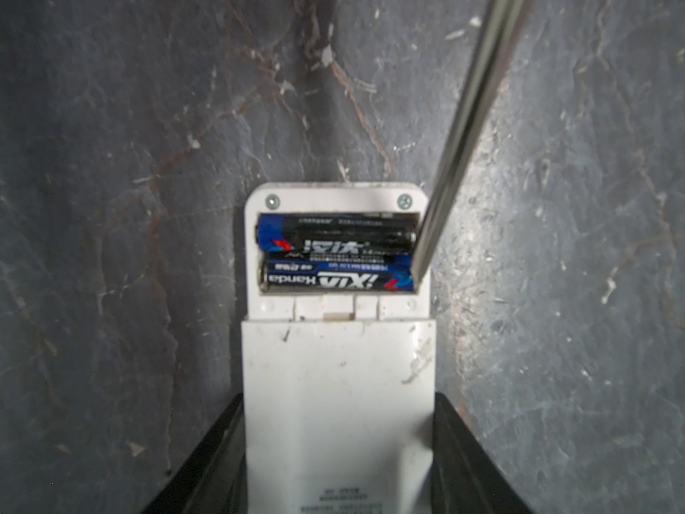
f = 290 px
The white remote control located at x=338, y=378: less than 5 in from camera? Return a boolean.

true

how far away is the screwdriver located at x=465, y=116 from the camera in this shot
(in inches) Leave out the unit.

2

Not the pixel distance, the real one: how far is the white remote control located at x=338, y=378 from point x=465, y=55? (in inches) Leave out the unit.

4

Distance of point x=465, y=55 from the lens? (in inches) Leave out the unit.

3

Estimate, in the real 3D scene, the distance from point x=605, y=405 to the screwdriver located at x=465, y=116. (in inches) Leave out the unit.

5

What's the depth of point x=337, y=163 in this frame? (in inches) Leave out the unit.

4

